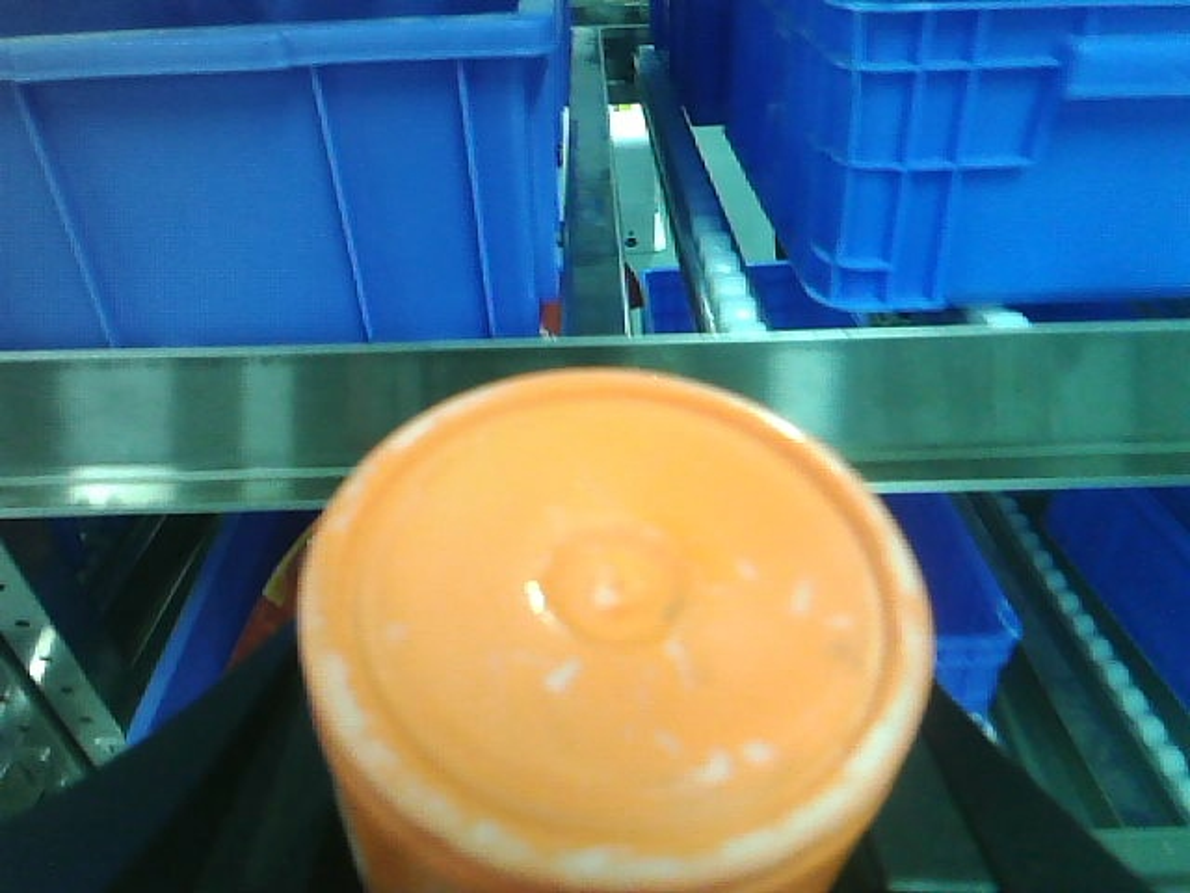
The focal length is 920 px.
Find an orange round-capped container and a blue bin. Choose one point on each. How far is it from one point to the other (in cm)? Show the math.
Orange round-capped container: pixel (614, 624), depth: about 8.0 cm
Blue bin: pixel (253, 172), depth: about 41.2 cm
Gap across the image: about 19.0 cm
Depth gap = 41.2 - 8.0 = 33.2 cm
Straight-line distance = sqrt(gap across the image^2 + depth gap^2) = sqrt(19.0^2 + 33.2^2) = 38.3 cm
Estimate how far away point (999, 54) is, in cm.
42.4
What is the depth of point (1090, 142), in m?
0.443
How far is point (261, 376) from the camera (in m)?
0.436
